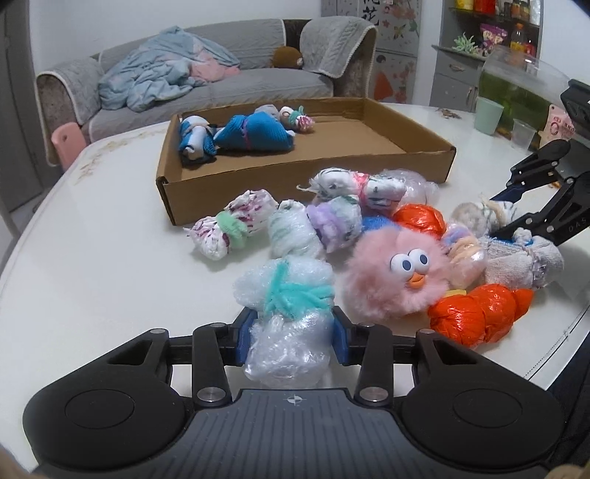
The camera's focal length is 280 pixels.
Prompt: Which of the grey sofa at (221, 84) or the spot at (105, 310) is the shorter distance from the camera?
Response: The spot at (105, 310)

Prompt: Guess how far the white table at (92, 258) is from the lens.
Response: 20.9 centimeters

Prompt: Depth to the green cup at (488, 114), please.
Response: 48.1 centimeters

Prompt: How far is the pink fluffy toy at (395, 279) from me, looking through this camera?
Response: 14.5 centimeters

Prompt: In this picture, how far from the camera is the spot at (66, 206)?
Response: 27.4 centimeters

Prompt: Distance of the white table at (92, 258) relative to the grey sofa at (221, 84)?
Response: 122.7 centimeters

